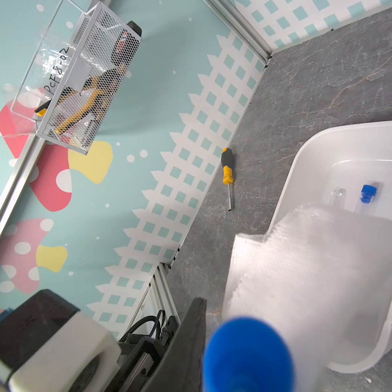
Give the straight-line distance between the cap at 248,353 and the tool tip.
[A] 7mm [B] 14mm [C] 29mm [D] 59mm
C
